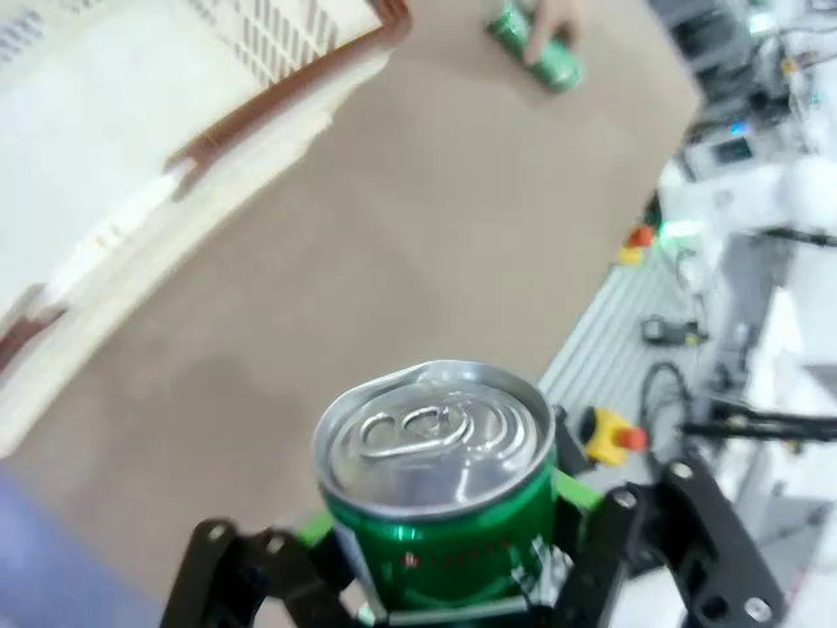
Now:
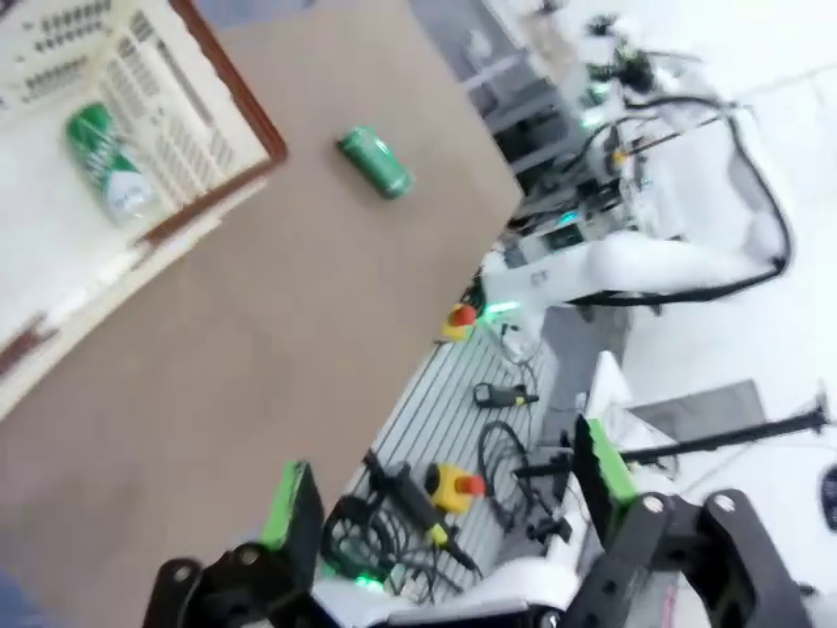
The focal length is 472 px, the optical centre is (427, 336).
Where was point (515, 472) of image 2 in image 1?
[676, 427]
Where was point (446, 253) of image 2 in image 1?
[622, 162]
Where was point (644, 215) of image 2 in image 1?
[812, 136]
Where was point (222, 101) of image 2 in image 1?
out of view
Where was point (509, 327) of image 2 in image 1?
[685, 252]
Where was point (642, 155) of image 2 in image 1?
[811, 71]
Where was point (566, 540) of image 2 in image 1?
hidden
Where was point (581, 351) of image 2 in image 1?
[746, 281]
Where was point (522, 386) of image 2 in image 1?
[693, 322]
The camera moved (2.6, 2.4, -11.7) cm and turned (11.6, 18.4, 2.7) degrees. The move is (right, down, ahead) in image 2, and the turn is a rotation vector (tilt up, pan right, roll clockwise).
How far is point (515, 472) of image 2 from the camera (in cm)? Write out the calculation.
Match in image 1: (676, 427)
Lens distortion: too large to triangulate
Depth by eye ≈ 90.1 cm
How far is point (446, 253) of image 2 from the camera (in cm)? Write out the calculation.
Match in image 1: (622, 162)
Lens distortion: too large to triangulate
Depth by eye ≈ 84.6 cm
